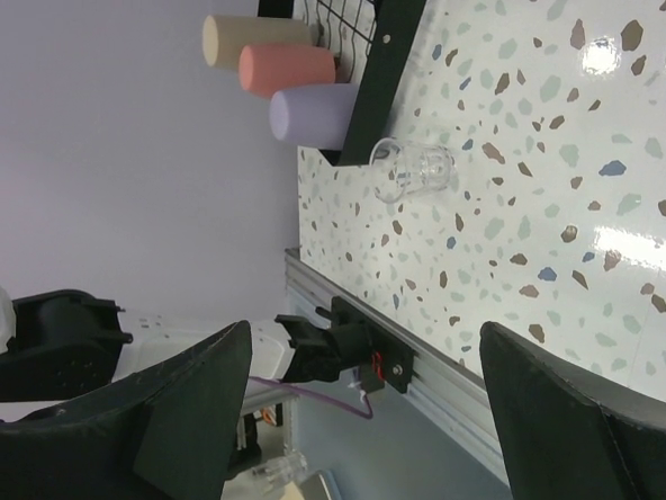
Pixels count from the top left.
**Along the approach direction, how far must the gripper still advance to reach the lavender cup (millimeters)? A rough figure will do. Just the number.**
354

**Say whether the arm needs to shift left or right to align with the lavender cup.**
left

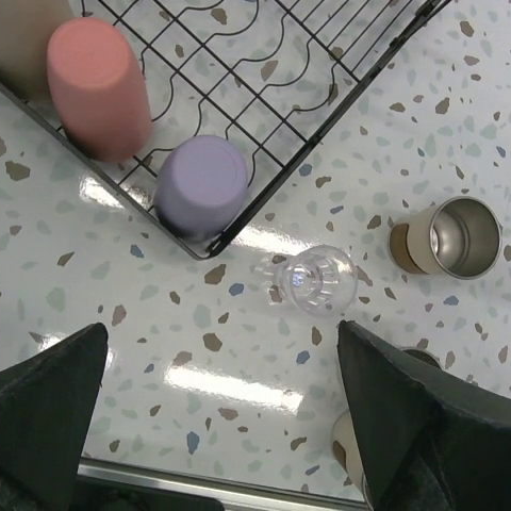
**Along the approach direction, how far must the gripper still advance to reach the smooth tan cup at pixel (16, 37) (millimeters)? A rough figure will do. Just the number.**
220

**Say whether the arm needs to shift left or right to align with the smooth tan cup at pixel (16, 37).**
left

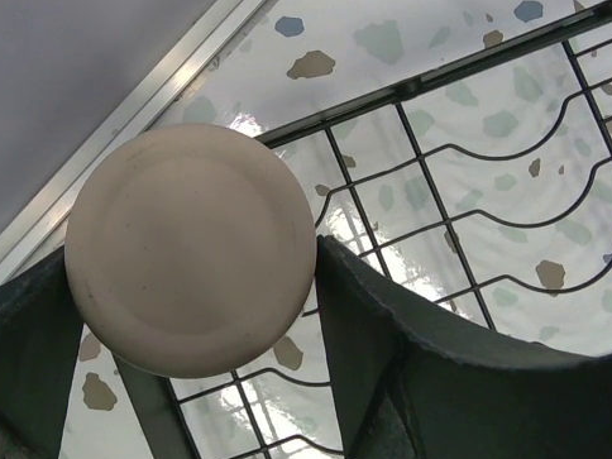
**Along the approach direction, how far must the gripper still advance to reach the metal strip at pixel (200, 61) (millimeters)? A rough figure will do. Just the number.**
155

